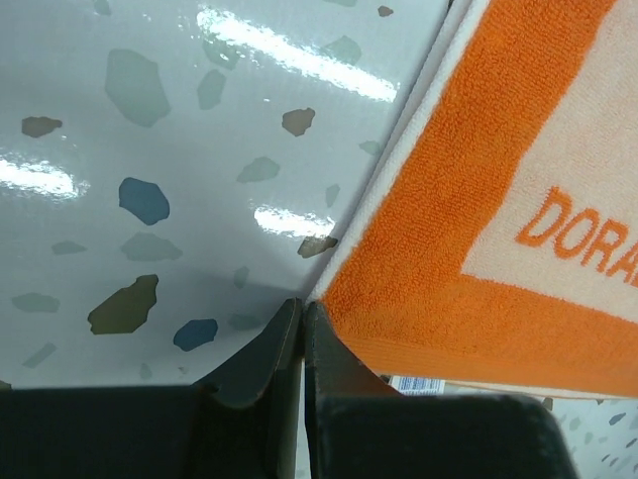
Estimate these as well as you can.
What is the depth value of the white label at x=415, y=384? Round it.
18 cm.
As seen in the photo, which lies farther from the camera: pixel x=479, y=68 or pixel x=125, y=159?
Pixel x=479, y=68.
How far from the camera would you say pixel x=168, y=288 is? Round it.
13 cm.
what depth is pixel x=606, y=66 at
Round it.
16 cm.
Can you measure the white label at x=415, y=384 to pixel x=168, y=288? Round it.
12 cm.
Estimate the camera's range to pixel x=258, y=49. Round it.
11 cm.
